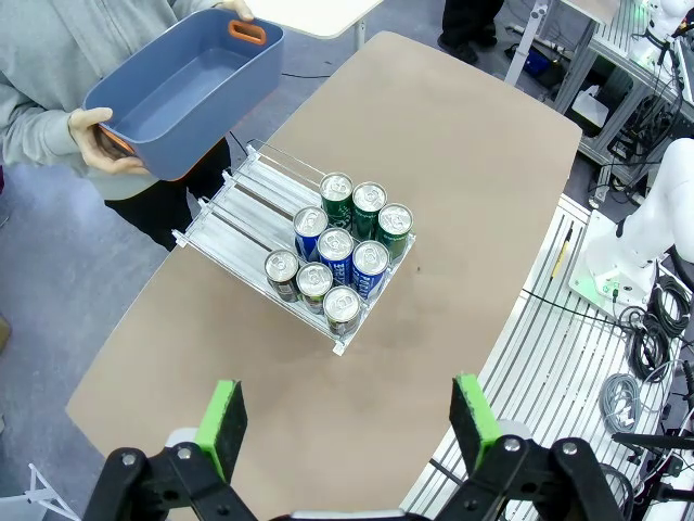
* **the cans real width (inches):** 1.9
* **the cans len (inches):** 2.8
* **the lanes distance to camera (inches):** 28.6
